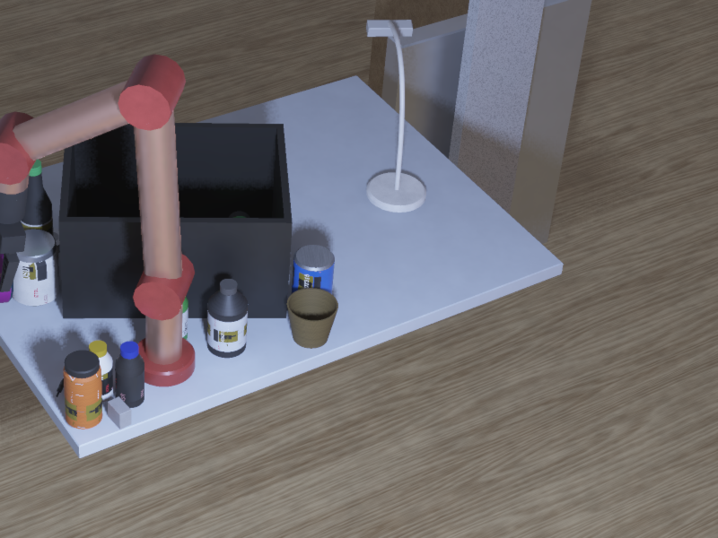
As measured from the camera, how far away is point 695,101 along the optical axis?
5.321 metres

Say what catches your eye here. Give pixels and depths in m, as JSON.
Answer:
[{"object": "cup", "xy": [311, 316], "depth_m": 3.105}, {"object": "can", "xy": [313, 268], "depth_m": 3.070}]

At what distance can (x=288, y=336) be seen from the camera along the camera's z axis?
121.57 inches

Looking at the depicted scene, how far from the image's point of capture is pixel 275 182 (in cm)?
324.4

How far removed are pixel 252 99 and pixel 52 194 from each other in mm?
1847

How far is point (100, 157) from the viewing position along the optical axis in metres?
3.213

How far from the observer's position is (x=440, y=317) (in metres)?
3.192

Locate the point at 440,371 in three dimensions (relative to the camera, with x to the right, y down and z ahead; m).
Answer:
(0.202, 0.256, 4.284)

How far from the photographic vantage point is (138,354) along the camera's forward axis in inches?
113.16

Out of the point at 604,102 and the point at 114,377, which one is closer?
the point at 114,377

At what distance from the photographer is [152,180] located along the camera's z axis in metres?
2.710

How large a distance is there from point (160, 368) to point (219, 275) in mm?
208

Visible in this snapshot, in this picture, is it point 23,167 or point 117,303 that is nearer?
point 23,167

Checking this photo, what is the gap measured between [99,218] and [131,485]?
3.674 ft

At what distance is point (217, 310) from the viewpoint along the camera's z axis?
297.3 cm

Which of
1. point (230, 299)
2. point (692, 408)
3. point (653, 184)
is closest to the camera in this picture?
point (230, 299)

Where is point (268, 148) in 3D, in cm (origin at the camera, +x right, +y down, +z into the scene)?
(-16.9, -22.6, 323.2)

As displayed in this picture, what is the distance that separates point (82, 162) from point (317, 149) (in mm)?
541
